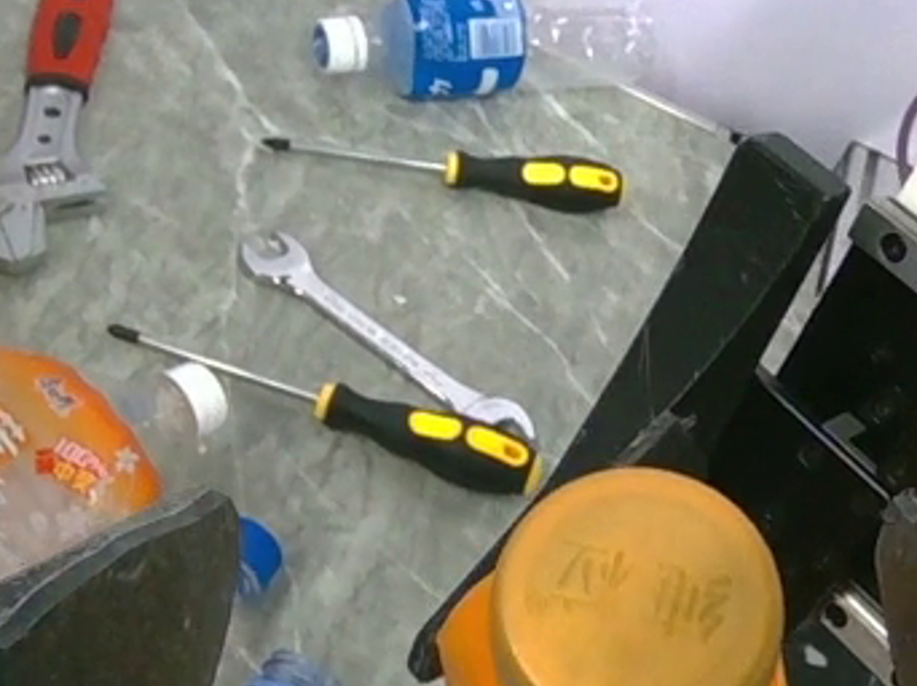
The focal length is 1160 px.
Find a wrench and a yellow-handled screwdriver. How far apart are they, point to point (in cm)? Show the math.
Wrench: pixel (274, 258), depth ≈ 56.9 cm
Yellow-handled screwdriver: pixel (473, 454), depth ≈ 50.8 cm
Gap in the image plane ≈ 13.9 cm
Depth gap = 56.9 - 50.8 = 6.1 cm
Distance = √(gap in the image plane² + depth gap²) = √(13.9² + 6.1²) = 15.2 cm
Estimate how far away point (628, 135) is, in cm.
73.8
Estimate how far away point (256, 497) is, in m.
0.489
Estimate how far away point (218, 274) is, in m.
0.556
